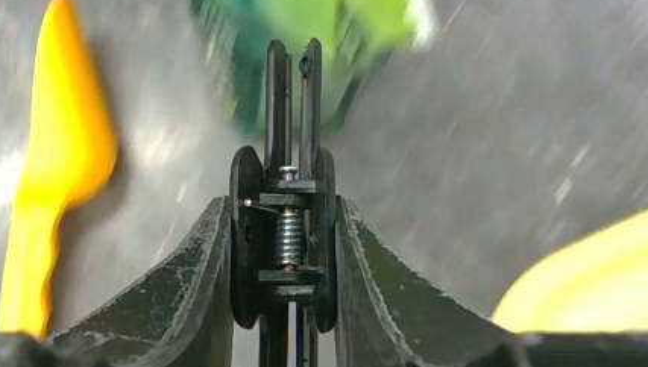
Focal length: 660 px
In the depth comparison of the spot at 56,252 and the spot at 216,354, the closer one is the spot at 216,354.
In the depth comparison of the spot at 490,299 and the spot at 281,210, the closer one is the spot at 281,210.
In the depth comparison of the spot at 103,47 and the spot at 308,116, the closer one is the spot at 308,116.
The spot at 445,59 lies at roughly 16.5 inches from the camera.
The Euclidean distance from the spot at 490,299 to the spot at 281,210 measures 10.9 inches.
